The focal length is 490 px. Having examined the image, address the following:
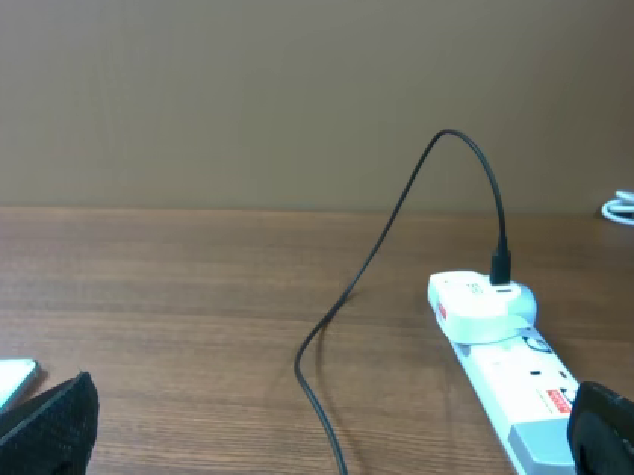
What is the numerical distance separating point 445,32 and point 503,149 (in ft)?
0.516

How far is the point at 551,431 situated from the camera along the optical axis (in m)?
0.287

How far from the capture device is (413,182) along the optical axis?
0.623m

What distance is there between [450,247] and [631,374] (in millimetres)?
225

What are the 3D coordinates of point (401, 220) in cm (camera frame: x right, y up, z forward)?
(10.7, 2.2, 61.6)

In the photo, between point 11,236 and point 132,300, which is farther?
point 11,236

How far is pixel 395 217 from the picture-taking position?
0.605 metres

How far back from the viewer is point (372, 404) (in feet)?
1.131

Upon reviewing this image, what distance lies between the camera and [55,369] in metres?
0.384

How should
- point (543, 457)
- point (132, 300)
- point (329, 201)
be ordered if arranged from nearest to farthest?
1. point (543, 457)
2. point (132, 300)
3. point (329, 201)

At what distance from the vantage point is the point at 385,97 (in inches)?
22.70

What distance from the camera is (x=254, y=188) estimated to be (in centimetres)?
64.6

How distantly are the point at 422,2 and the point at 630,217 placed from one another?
367 mm

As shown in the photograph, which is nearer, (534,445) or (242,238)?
(534,445)

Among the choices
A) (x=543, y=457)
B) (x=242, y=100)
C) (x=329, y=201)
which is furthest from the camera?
(x=329, y=201)

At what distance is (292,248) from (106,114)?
0.973ft

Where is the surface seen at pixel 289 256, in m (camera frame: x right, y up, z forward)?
(-0.029, -0.020, 0.537)

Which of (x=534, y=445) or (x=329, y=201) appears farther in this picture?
(x=329, y=201)

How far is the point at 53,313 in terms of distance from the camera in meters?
0.451

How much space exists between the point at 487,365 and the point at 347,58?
37.9cm

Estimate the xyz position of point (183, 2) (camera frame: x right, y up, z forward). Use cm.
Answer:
(-14.9, 26.5, 54.8)

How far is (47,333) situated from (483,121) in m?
0.506

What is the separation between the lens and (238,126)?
61.0cm
